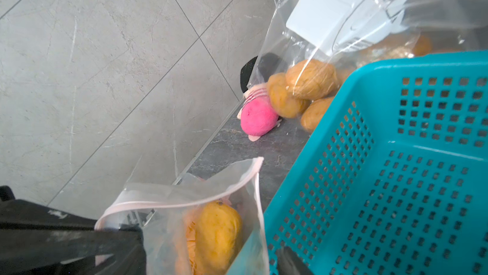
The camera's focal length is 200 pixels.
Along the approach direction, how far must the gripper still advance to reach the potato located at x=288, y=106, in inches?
10.2 inches
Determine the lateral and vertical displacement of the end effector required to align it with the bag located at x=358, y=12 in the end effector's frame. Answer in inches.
6.4 inches right; 4.2 inches up
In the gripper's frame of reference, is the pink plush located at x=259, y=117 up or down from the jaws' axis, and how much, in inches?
1.8 inches down
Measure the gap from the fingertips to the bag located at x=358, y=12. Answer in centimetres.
28.3 centimetres
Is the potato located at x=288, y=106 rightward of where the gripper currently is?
yes
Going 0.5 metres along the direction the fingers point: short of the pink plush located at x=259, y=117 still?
no
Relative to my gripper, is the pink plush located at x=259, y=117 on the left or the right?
right
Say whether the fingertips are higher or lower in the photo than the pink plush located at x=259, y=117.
lower
